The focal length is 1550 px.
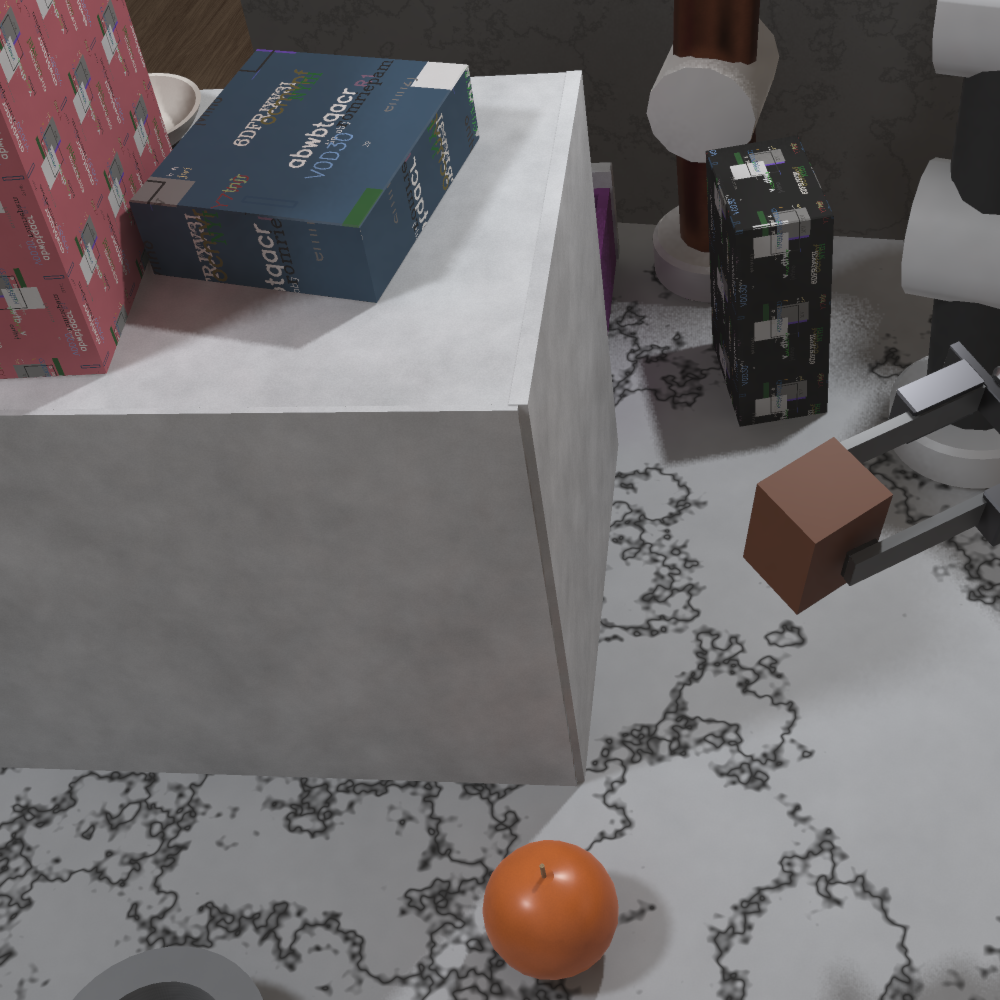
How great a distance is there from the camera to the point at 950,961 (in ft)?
2.624

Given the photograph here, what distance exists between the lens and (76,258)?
0.717 m

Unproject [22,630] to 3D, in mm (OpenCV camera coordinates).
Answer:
(-265, 72, 859)

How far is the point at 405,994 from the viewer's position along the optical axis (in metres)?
0.825

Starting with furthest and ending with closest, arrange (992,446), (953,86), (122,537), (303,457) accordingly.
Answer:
(953,86), (992,446), (122,537), (303,457)

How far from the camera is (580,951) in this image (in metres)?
0.783

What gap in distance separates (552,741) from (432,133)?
1.115ft

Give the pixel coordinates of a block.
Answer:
[813, 522]

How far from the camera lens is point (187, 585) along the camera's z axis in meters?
0.812

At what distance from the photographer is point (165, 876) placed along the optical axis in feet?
2.937

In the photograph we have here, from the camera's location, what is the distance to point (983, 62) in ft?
2.836

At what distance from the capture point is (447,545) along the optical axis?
0.765 metres

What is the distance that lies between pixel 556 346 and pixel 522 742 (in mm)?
234

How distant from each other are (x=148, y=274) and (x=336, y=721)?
10.71 inches

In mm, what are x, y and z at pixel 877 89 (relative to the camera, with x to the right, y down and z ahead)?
(326, -354, 1338)

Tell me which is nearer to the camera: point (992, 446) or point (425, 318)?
point (425, 318)

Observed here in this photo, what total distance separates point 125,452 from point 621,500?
0.412 metres

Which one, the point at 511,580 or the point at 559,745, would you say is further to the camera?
the point at 559,745
